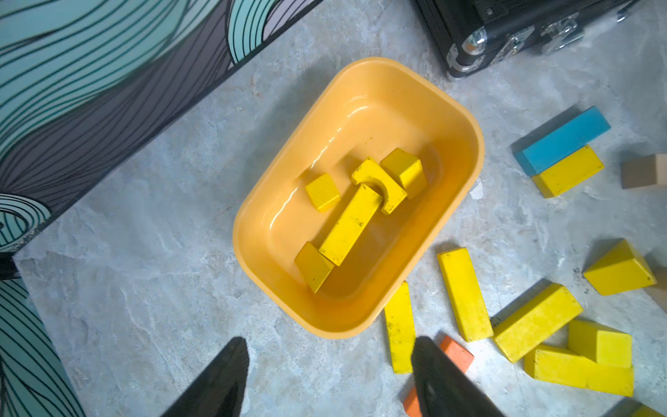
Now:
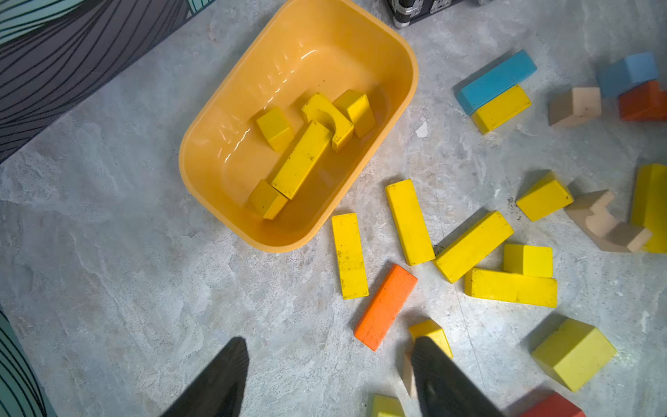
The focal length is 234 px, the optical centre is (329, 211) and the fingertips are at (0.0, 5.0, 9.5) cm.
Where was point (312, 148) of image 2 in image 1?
[361, 213]
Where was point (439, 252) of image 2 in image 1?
[497, 326]
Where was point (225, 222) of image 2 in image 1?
[271, 296]
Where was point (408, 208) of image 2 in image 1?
[464, 280]
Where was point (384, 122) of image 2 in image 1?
[437, 185]
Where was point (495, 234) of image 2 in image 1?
[561, 312]
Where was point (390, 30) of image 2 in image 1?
[451, 98]
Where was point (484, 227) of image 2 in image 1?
[548, 303]
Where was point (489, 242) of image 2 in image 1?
[554, 320]
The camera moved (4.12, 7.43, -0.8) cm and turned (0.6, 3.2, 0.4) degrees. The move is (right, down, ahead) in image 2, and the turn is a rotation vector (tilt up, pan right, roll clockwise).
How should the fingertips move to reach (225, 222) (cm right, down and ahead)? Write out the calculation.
Match in image 1: (271, 296)
Lens distortion: small
Without the rotation = (271, 296) rotated by (-0.6, -3.2, -0.4) degrees = (257, 301)
Parallax in y = 301 - 222 = 79 px
Pixels from centre = 301 - 211 = 90 px
Depth = (focal length * move down - pixels from centre * move ahead) / parallax = (234 * 7.43 - 90 * (-0.8)) / 79 = (1738.62 - (-72)) / 79 = 1810.62 / 79 = 22.9 cm
Right of the camera = (x - centre x) * depth / focal length = (225 - 329) * 22.9 / 234 = -10.2 cm
Down from the camera = (y - centre y) * depth / focal length = (222 - 211) * 22.9 / 234 = 1.1 cm
From the fingertips = (right, down, depth) - fingertips = (-10.2, 1.1, 22.9) - (0.0, 5.0, 9.5) = (-10.2, -3.9, 13.4) cm
Between the fingers? no
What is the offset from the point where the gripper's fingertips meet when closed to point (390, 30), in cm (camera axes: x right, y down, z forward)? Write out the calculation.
Match in image 1: (451, 98)
Lens distortion: small
Without the rotation = (451, 98) rotated by (-0.6, -3.2, -0.4) degrees = (434, 103)
Parallax in y = 103 - 30 = 73 px
Pixels from centre = 103 - 211 = -108 px
Depth = (focal length * move down - pixels from centre * move ahead) / parallax = (234 * 7.43 - (-108) * (-0.8)) / 73 = (1738.62 - 86.4) / 73 = 1652.22 / 73 = 22.6 cm
Right of the camera: about 5.9 cm
Down from the camera: about -16.4 cm
From the fingertips = (right, down, depth) - fingertips = (5.9, -16.4, 22.6) - (0.0, 5.0, 9.5) = (5.9, -21.4, 13.1) cm
Between the fingers? no
